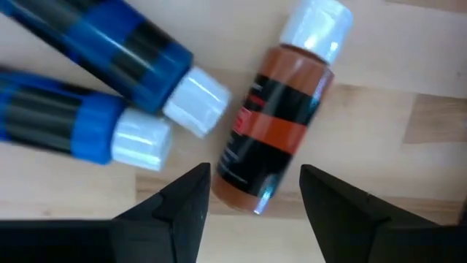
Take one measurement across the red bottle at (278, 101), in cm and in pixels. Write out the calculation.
Actual size: about 3.2 cm
Edge pixels: (251, 87), (312, 118)
Apparent size = sqrt((312 - 251)^2 + (118 - 87)^2) = 68 px
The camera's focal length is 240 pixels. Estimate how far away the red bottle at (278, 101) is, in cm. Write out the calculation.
Distance from the camera = focal length * actual size / apparent size = 240 * 3.2 / 68 = 11.3 cm
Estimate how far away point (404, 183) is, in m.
0.15
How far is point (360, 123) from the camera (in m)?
0.14
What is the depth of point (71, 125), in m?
0.10
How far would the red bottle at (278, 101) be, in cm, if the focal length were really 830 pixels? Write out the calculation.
Distance from the camera = focal length * actual size / apparent size = 830 * 3.2 / 68 = 39.1 cm
